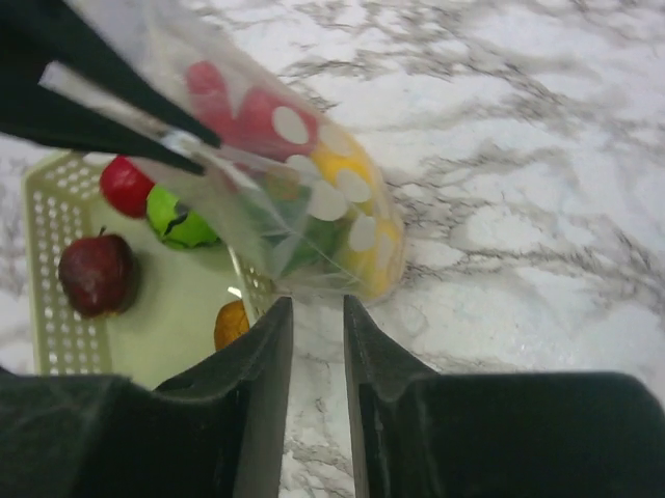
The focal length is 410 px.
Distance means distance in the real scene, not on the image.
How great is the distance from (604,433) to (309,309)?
1.220 ft

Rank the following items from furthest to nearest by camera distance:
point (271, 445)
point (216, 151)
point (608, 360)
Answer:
point (608, 360)
point (216, 151)
point (271, 445)

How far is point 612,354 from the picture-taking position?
0.32 m

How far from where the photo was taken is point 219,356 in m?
0.09

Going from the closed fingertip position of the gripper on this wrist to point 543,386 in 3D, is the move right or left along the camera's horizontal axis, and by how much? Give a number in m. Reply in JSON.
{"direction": "right", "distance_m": 0.023}

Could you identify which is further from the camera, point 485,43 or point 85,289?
point 485,43

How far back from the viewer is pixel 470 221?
1.251ft

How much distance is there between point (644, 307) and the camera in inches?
12.89

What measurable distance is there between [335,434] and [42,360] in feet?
0.89

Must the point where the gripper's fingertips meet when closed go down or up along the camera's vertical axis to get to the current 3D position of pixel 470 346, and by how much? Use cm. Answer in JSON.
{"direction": "down", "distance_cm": 6.3}

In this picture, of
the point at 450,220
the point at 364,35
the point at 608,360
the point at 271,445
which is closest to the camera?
the point at 271,445

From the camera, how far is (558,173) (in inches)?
14.68

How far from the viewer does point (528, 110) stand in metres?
0.40

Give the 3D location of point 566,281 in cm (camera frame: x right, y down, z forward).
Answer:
(19.8, 2.6, 34.7)

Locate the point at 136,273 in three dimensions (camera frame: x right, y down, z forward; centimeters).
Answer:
(-20.9, 2.3, 42.6)

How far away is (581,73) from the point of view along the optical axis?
393 millimetres

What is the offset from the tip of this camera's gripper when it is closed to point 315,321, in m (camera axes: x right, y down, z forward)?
(-0.013, 0.048, 0.244)

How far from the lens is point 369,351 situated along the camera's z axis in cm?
9.2

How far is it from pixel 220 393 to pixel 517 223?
36.1 cm

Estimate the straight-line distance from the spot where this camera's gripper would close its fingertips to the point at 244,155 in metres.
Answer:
0.10

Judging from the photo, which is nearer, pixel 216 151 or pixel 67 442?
pixel 67 442

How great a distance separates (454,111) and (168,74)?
309 mm

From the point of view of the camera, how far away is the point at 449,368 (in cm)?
35.2

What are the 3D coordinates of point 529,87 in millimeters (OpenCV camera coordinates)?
(193, -163, 402)

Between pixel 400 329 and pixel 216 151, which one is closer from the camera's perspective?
pixel 216 151

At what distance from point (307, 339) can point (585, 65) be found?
14.96 inches

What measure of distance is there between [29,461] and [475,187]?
39.9 centimetres
